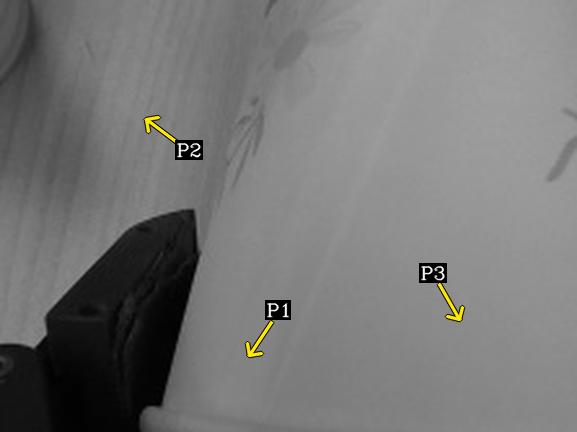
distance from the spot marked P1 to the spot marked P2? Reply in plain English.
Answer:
I get 13.2 cm.
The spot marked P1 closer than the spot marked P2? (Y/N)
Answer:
Y.
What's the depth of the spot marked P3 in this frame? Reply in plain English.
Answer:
It's roughly 5.5 cm from the lens.
